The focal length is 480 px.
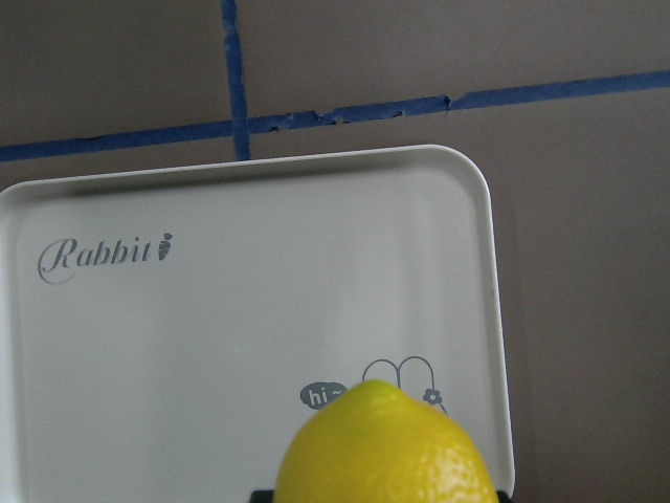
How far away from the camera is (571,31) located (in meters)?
0.291

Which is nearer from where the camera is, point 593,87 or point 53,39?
point 593,87

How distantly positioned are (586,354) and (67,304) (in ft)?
1.044

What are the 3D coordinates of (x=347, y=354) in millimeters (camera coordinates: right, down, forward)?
(6, 63, 292)

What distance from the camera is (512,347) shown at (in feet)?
0.943

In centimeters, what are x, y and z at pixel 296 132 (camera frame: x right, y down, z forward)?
(-2.5, -7.3, 30.0)

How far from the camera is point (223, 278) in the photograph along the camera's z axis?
0.298 meters

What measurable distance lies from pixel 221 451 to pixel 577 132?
0.943ft

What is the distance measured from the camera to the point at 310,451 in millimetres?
138

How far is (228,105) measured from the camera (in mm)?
303

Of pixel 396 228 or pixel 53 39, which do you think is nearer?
pixel 396 228

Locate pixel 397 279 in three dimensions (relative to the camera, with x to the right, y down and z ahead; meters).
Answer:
(0.037, 0.018, 0.291)

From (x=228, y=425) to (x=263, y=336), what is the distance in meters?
0.058

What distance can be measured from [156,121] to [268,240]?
0.344ft

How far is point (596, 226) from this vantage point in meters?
0.287

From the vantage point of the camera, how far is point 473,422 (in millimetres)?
285

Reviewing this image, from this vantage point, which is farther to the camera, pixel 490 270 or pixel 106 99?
pixel 106 99

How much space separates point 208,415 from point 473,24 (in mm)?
288

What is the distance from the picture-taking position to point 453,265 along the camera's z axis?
0.949 feet

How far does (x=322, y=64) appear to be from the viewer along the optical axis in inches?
11.82

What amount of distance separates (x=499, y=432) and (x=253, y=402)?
0.147 metres
